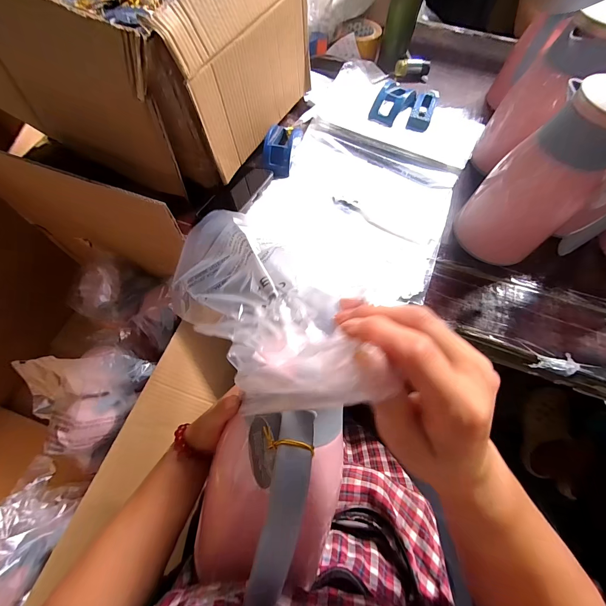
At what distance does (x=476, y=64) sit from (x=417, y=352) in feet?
3.484

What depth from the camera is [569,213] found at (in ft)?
1.394

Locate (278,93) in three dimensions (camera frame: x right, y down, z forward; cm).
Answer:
(-5.0, -42.4, 59.3)

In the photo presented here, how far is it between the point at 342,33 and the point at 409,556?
1.077 m

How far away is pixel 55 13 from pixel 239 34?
241mm

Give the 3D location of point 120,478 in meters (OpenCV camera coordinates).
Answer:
(-0.318, 0.307, 0.512)

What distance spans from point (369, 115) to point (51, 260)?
95.6cm

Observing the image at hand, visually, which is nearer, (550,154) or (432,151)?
(550,154)

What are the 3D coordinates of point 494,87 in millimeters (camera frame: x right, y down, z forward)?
(472, -532, 724)

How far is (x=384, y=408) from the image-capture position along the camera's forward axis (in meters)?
0.147

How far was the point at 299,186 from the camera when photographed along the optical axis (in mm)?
584

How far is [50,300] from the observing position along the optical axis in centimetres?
88.5

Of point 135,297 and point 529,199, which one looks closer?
point 529,199

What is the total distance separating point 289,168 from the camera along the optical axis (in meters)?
0.599

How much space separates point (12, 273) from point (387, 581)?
3.319 ft

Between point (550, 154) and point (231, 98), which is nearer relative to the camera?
point (550, 154)

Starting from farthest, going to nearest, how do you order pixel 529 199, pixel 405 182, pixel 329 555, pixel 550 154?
pixel 405 182, pixel 529 199, pixel 550 154, pixel 329 555

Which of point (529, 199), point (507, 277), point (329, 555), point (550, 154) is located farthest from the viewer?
point (507, 277)

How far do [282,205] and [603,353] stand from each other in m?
0.582

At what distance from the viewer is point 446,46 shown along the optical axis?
86.7 cm

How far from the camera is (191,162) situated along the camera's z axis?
1.778ft

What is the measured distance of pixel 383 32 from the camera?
759 millimetres

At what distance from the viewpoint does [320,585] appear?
0.998 ft
